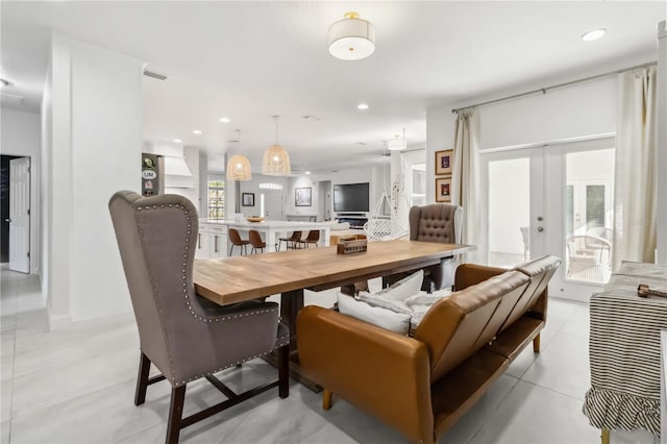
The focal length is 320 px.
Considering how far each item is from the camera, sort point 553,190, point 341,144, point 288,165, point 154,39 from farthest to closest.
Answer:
point 341,144, point 288,165, point 553,190, point 154,39

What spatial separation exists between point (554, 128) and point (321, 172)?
9.28 meters

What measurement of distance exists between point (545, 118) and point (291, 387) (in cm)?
396

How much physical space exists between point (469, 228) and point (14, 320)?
517 cm

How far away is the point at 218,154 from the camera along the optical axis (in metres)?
8.66

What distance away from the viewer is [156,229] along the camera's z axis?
1253 millimetres

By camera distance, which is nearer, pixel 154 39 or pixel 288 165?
pixel 154 39

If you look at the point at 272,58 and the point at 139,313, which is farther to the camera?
the point at 272,58

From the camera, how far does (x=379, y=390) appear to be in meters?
1.26

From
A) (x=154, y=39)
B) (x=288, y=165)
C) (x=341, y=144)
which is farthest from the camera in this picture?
(x=341, y=144)

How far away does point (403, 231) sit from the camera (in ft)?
17.9

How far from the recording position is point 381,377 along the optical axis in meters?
1.24

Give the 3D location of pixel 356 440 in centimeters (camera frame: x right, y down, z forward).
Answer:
(11, 101, 148)

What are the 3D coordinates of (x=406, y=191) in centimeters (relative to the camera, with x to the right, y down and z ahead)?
(172, -72, 747)

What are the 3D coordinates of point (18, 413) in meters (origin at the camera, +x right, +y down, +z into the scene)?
(-1.66, 1.00, 1.68)

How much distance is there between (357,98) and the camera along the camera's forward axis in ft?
14.3

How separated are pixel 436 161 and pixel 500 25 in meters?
2.32

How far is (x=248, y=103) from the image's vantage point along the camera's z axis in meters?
4.54

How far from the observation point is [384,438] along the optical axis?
1.49 meters

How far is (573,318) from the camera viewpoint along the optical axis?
3.19m

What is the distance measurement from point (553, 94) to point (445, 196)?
1.78 metres

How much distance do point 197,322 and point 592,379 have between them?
62.6 inches

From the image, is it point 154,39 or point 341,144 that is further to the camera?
point 341,144
